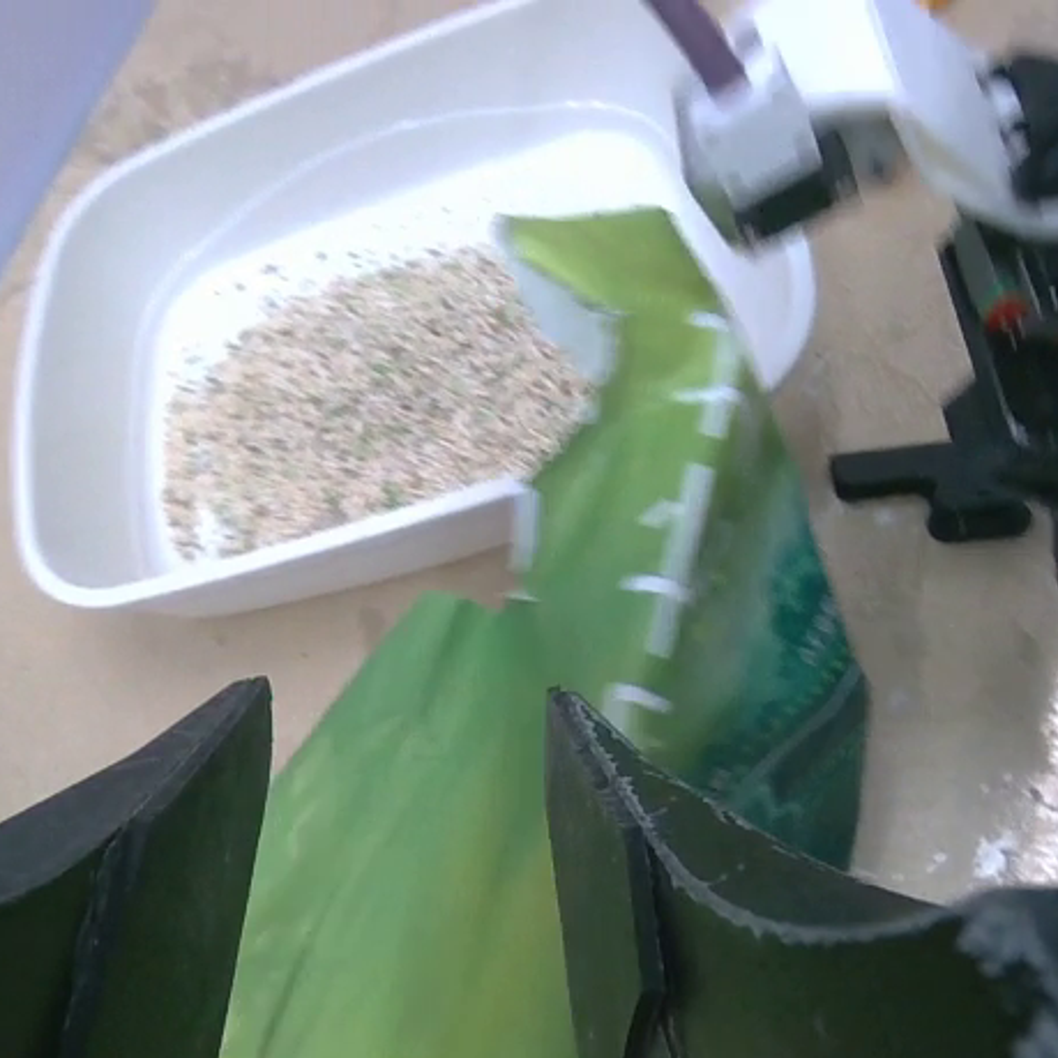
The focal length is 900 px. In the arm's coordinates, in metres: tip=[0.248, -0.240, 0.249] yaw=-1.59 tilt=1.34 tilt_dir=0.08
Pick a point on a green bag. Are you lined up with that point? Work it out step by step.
Green bag: at (653, 512)
Where the gripper would land if it went straight down: (645, 884)
Offset right in the picture ≈ 0.040 m
Offset up in the picture ≈ 0.048 m
Picture right, in the arm's axes = (cos(yaw), sin(yaw)) = (cos(-1.59), sin(-1.59)) = (-0.019, -1.000)
Picture up, in the arm's axes = (-sin(yaw), cos(yaw)) = (1.000, -0.019)
Move = offset right * picture right + offset up * picture up = 0.040 * (-0.019, -1.000) + 0.048 * (1.000, -0.019) = (0.047, -0.041) m
Goal = tip + move = (0.248, -0.240) + (0.047, -0.041) = (0.295, -0.281) m
Distance to move = sqrt(0.047^2 + (-0.041)^2) = 0.062 m
Lined up (within 0.02 m)? 0.062 >= 0.02, so no
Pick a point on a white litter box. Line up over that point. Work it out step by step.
White litter box: at (519, 104)
Where the gripper would land if it went straight down: (645, 884)
Offset right in the picture ≈ -0.019 m
Offset up in the picture ≈ 0.390 m
Picture right, in the arm's axes = (cos(yaw), sin(yaw)) = (cos(-1.59), sin(-1.59)) = (-0.019, -1.000)
Picture up, in the arm's axes = (-sin(yaw), cos(yaw)) = (1.000, -0.019)
Move = offset right * picture right + offset up * picture up = -0.019 * (-0.019, -1.000) + 0.390 * (1.000, -0.019) = (0.390, 0.012) m
Goal = tip + move = (0.248, -0.240) + (0.390, 0.012) = (0.638, -0.228) m
Distance to move = sqrt(0.390^2 + 0.012^2) = 0.390 m
Already lined up (within 0.02 m)? 0.390 >= 0.02, so no
